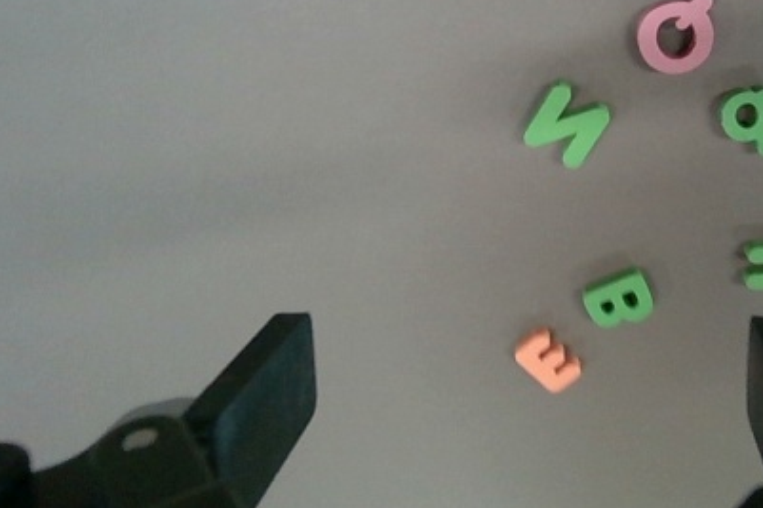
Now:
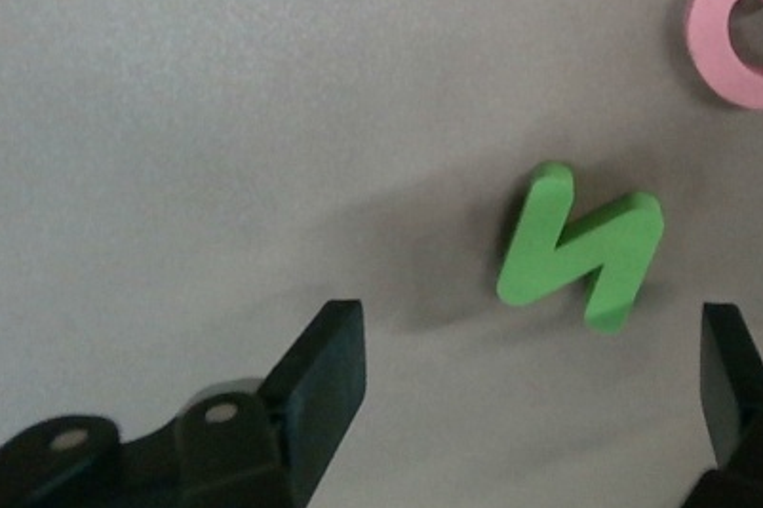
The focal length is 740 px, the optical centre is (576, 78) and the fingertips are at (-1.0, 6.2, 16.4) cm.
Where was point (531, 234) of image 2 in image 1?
[545, 112]
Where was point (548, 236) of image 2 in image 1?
[554, 115]
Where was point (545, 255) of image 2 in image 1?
[550, 124]
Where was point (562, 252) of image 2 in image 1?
[559, 123]
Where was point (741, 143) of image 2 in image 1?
[652, 87]
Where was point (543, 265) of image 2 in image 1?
[548, 128]
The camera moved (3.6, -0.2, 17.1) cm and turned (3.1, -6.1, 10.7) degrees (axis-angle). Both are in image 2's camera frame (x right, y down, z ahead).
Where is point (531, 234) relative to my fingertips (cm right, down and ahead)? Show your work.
Match in image 1: (545, 112)
Lens distortion: small
With the camera's turn undone = (545, 112) rotated by (-3.1, 6.1, -10.7) degrees = (634, 150)
Shift in x = 634 − 531 = 103 px
Pixels from centre = 634 − 576 = 58 px
Depth = (focal length × move right − pixels from centre × move ahead) / shift = (740 × 3.6 − 58 × 17.1) / 103 = (2664 − 991.8) / 103 = 1672.2 / 103 = 16.2 cm
Right of the camera = (x − centre x) × depth / focal length = (531 − 576) × 16.2 / 740 = -1.0 cm
Down from the camera = (y − centre y) × depth / focal length = (234 − 78) × 16.2 / 740 = 3.4 cm
From the fingertips = (right, down, depth) − fingertips = (-1.0, 3.4, 16.2) − (-1.0, 6.2, 16.4) = (0.0, -2.8, -0.2) cm
Would closing now pinch that exact spot? no
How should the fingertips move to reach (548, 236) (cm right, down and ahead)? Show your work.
Match in image 1: (554, 115)
Lens distortion: small
With the camera's turn undone = (554, 115) rotated by (-3.1, 6.1, -10.7) degrees = (644, 151)
Shift in x = 644 − 548 = 96 px
Pixels from centre = 644 − 576 = 68 px
Depth = (focal length × move right − pixels from centre × move ahead) / shift = (740 × 3.6 − 68 × 17.1) / 96 = (2664 − 1162.8) / 96 = 1501.2 / 96 = 15.6 cm
Right of the camera = (x − centre x) × depth / focal length = (548 − 576) × 15.6 / 740 = -0.6 cm
Down from the camera = (y − centre y) × depth / focal length = (236 − 78) × 15.6 / 740 = 3.3 cm
From the fingertips = (right, down, depth) − fingertips = (-0.6, 3.3, 15.6) − (-1.0, 6.2, 16.4) = (0.4, -2.9, -0.8) cm
Would closing now pinch that exact spot? no
